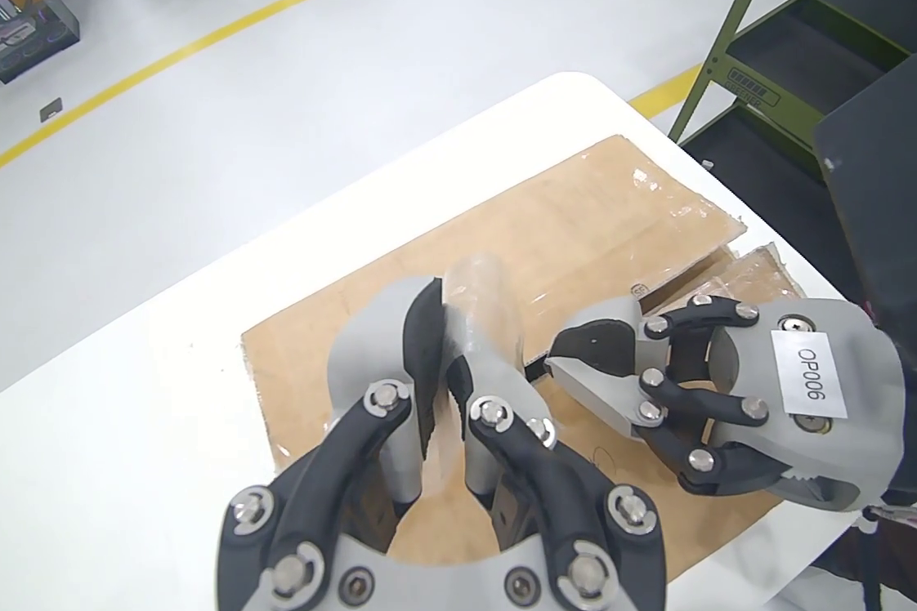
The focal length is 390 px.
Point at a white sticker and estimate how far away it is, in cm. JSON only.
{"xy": [809, 384], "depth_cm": 13.1}
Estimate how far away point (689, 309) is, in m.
0.17
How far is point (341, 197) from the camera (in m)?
0.50
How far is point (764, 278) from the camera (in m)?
0.22
